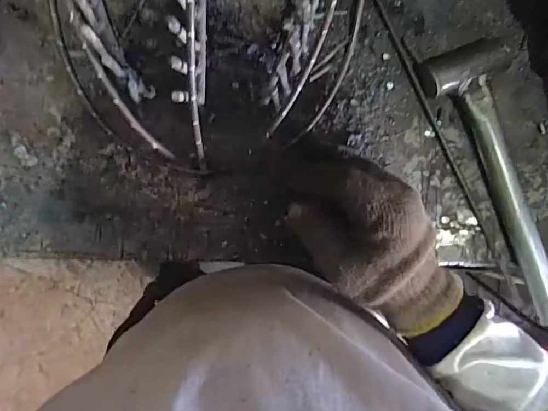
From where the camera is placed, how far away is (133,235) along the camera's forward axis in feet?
1.158

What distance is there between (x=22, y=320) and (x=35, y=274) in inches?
5.65

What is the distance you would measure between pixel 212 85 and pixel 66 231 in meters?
0.160

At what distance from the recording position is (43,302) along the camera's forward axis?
1.273 meters

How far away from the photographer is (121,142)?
1.137 feet

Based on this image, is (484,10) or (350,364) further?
(484,10)

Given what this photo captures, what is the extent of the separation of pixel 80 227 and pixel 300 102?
20.0cm

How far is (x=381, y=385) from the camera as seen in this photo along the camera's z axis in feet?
0.834

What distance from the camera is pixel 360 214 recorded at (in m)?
0.286

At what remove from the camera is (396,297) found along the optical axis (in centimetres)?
30.2

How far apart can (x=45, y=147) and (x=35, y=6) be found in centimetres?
10.6

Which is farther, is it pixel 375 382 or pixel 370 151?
pixel 370 151

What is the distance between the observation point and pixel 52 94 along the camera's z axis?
33.9cm

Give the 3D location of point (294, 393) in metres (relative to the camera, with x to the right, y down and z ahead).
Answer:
(0.013, 0.103, 0.247)

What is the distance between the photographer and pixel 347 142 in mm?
361

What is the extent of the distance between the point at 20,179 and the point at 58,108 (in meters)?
0.061

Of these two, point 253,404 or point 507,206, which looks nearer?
point 253,404

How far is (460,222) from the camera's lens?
37.1 centimetres

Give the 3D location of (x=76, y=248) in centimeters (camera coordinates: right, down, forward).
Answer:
(-15.1, 3.2, 35.0)

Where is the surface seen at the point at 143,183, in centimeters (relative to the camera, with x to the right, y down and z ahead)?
(-10.2, -1.9, 35.2)

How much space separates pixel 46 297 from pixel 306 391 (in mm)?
1214
